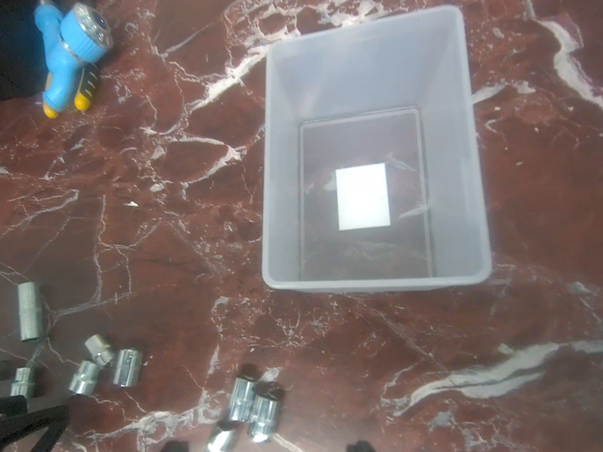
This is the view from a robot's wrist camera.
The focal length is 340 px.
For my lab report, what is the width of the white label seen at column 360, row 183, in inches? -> 1.4 inches
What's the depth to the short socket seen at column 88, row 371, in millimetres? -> 265 millimetres
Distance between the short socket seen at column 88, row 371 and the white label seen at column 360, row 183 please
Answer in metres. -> 0.250 metres
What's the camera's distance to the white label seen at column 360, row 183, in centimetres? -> 25.0 centimetres
